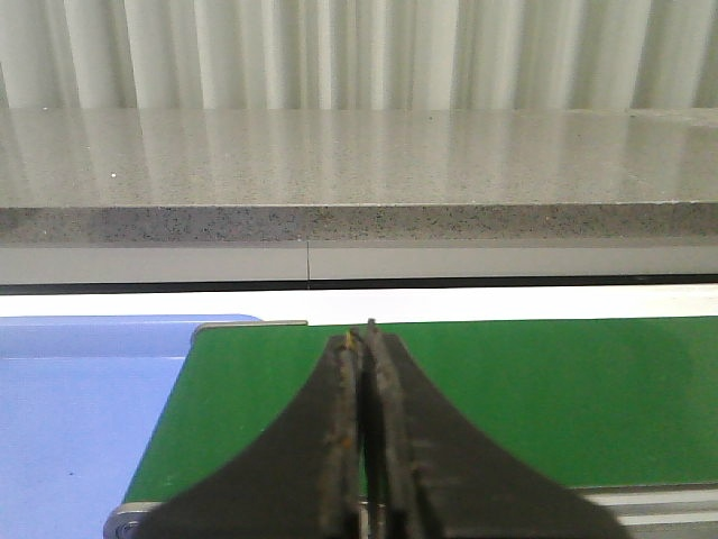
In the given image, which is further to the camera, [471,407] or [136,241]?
[136,241]

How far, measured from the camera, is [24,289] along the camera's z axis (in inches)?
21.53

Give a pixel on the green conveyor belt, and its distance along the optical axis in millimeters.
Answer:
[561, 383], 327 millimeters

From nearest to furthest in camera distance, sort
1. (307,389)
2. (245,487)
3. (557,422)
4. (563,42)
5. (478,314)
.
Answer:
1. (245,487)
2. (307,389)
3. (557,422)
4. (478,314)
5. (563,42)

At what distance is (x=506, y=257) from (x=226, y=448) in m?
0.371

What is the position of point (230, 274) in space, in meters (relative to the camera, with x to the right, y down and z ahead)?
(-0.130, 0.027, 0.555)

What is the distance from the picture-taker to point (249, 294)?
0.549m

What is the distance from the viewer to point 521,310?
533 millimetres

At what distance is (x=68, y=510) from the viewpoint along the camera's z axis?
0.312m

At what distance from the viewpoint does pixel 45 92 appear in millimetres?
985

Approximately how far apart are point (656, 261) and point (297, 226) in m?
0.369

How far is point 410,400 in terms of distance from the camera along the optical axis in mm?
84

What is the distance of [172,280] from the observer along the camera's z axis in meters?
0.553

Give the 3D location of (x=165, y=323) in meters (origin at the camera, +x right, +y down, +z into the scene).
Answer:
(-0.155, 0.061, 0.443)

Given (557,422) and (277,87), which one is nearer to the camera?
(557,422)

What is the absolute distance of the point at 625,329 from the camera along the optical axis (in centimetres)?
38.2

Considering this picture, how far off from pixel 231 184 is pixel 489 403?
0.375m

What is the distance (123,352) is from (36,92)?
29.55 inches
